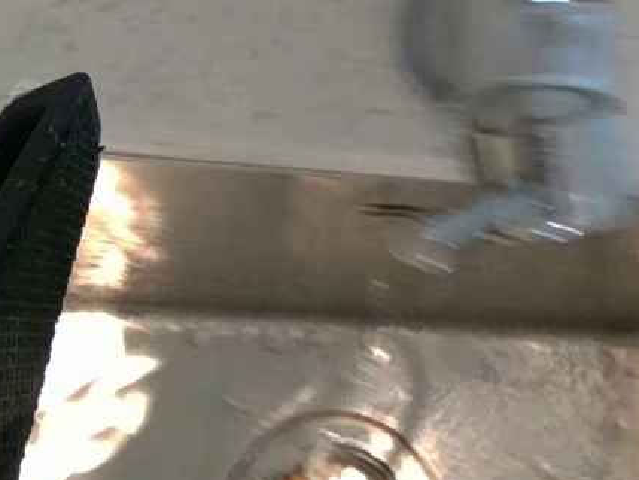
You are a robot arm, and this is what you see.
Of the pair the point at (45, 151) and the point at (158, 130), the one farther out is the point at (158, 130).
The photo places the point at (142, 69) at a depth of 0.325m.
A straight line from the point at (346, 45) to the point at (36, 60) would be 0.105m long.
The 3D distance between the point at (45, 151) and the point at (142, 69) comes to 0.228m.
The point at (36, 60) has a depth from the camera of 0.319m.
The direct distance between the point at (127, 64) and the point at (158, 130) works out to 0.025m.
